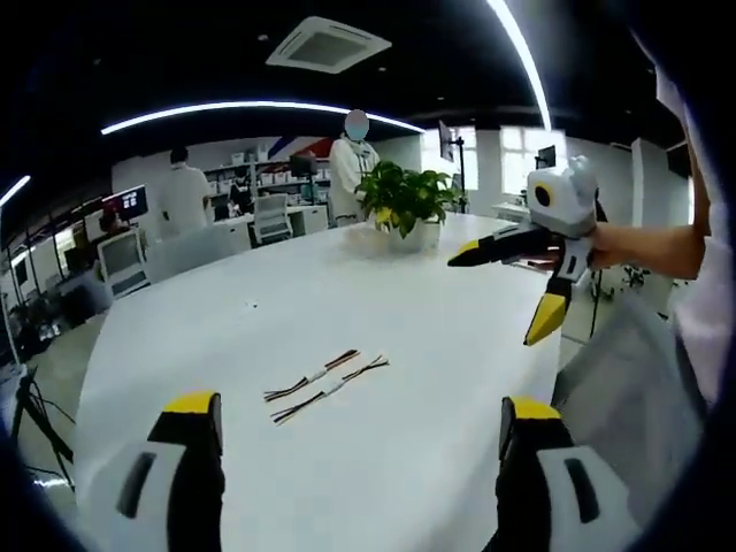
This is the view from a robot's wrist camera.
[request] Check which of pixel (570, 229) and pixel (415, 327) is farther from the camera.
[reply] pixel (415, 327)
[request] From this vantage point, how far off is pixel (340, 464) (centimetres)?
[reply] 19.7
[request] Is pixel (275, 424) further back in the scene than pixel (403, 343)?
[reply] No
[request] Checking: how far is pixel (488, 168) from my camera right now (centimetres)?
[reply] 492.4
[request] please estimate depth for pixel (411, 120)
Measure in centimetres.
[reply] 515.5
